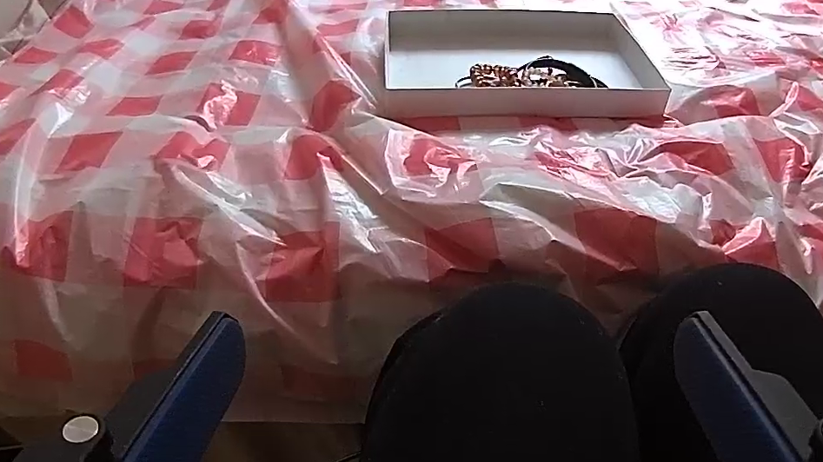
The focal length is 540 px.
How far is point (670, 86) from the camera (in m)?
0.568
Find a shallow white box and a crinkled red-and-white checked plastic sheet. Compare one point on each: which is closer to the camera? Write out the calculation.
Shallow white box: pixel (433, 47), depth ≈ 63.6 cm
Crinkled red-and-white checked plastic sheet: pixel (187, 148), depth ≈ 41.1 cm
Comparison: 41.1 < 63.6
Closer: crinkled red-and-white checked plastic sheet
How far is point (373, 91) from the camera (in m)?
0.545
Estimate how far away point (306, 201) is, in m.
0.384
